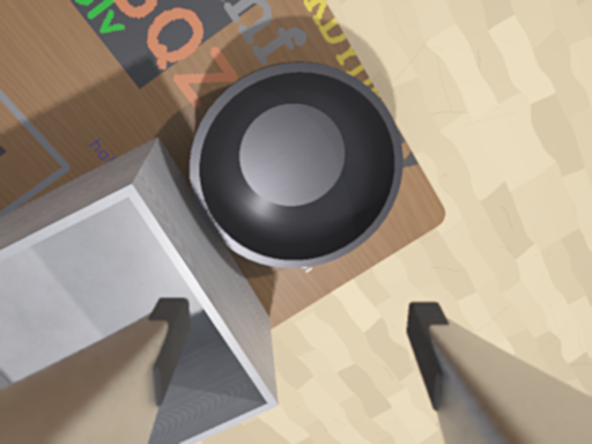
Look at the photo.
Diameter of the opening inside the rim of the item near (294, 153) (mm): 97
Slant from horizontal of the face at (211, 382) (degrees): 90
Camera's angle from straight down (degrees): 24
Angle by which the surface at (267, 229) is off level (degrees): 46
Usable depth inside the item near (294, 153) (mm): 29
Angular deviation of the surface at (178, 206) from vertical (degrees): 0
